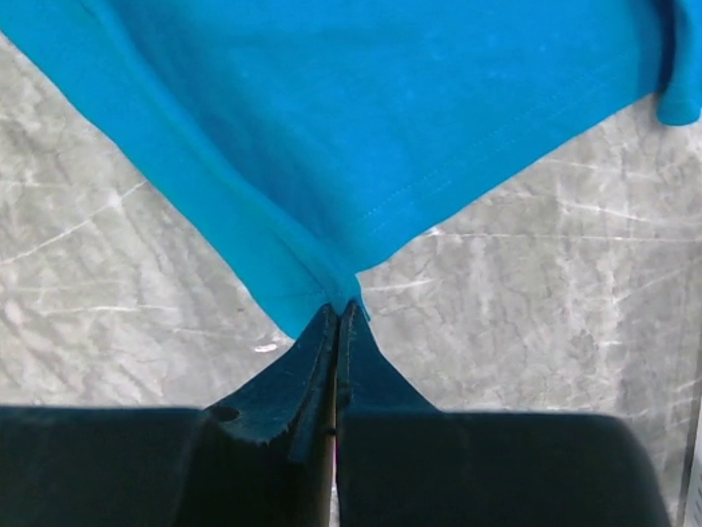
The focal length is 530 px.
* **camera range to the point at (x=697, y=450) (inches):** 11
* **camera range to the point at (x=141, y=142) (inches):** 7
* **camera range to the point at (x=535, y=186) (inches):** 8
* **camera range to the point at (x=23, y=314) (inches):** 8
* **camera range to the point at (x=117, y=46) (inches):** 6
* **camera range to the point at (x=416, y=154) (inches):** 8
